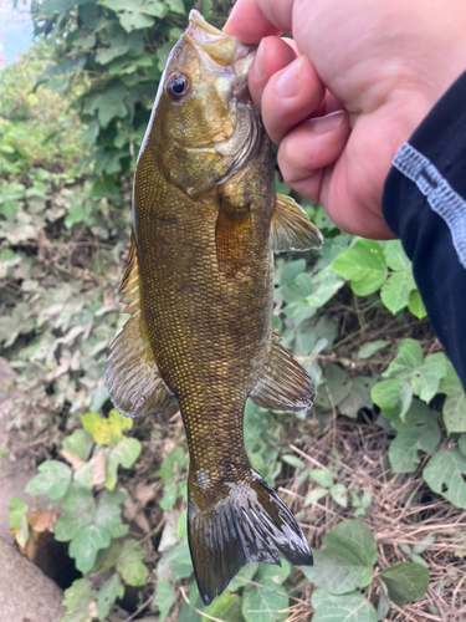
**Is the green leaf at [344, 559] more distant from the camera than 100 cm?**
No

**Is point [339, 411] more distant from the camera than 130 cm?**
No

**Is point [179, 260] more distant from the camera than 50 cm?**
No

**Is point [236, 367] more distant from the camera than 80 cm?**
No

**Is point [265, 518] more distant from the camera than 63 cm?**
No

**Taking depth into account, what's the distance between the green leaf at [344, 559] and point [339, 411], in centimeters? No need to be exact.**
Roughly 16 cm

